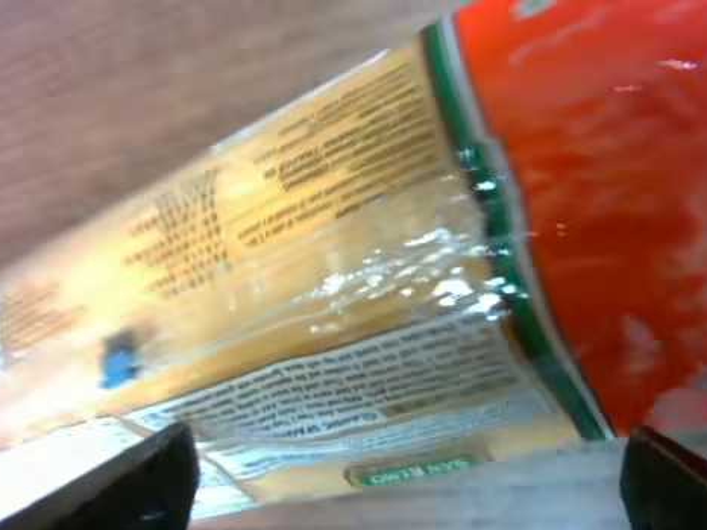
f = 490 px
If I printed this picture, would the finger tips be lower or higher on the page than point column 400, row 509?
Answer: higher
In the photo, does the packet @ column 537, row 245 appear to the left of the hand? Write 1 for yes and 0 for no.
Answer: 0
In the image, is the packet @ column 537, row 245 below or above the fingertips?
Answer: above
